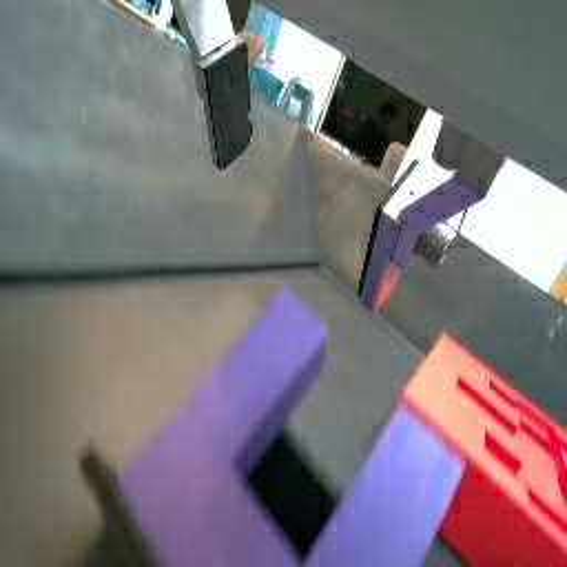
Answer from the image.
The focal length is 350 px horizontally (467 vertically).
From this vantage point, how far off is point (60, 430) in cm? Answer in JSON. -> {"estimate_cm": 17.7}
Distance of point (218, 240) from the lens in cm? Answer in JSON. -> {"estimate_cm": 40.2}
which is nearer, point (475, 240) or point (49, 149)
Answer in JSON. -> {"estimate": "point (49, 149)"}
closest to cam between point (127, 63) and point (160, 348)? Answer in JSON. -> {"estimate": "point (160, 348)"}
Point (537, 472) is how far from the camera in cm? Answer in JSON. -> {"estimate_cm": 30.1}
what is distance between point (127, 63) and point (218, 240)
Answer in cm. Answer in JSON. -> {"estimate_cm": 16.2}
